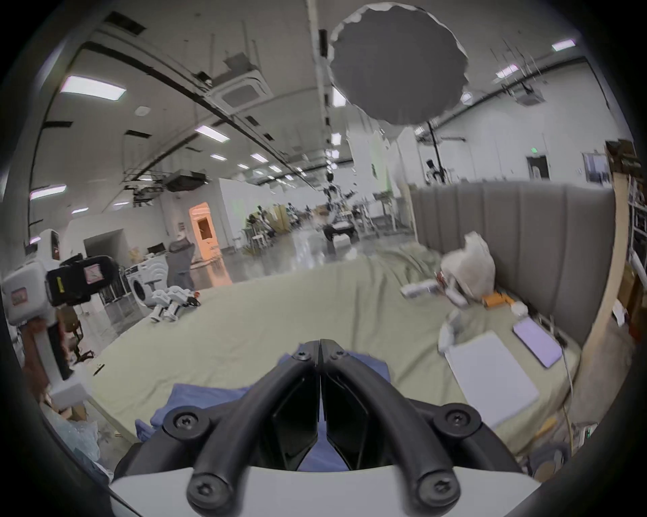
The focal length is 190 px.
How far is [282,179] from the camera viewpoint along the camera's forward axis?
7.21 metres

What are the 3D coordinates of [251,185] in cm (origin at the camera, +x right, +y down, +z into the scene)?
(-292.5, -296.5, 699.8)

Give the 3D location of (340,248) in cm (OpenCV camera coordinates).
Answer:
(31.8, -20.5, 365.6)

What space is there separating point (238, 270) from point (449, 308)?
13.428ft

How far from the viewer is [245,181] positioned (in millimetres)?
6881

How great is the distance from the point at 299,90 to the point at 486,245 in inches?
278.99

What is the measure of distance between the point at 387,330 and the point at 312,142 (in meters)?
8.40

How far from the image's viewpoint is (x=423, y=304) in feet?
1.85

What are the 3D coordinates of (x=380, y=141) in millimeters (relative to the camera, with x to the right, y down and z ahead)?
(1228, -2525, 3521)

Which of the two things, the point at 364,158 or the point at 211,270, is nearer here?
the point at 211,270

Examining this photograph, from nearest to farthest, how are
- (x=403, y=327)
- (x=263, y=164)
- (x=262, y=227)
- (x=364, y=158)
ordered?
(x=403, y=327) < (x=364, y=158) < (x=262, y=227) < (x=263, y=164)

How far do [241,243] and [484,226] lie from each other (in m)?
7.32

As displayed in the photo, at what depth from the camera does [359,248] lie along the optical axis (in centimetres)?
332.6

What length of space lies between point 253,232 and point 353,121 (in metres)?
5.07

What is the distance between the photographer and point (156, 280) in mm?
1729

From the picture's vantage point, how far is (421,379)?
1.028ft

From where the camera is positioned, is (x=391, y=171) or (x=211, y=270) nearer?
(x=391, y=171)

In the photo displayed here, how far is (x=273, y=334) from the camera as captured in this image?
60.4cm

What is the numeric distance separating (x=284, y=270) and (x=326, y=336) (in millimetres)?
2668

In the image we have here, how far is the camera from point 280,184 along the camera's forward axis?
7.24 m

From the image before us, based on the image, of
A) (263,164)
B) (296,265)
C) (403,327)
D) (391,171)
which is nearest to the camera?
(403,327)

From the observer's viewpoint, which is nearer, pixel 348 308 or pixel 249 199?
pixel 348 308

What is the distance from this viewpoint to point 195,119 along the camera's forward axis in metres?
3.86
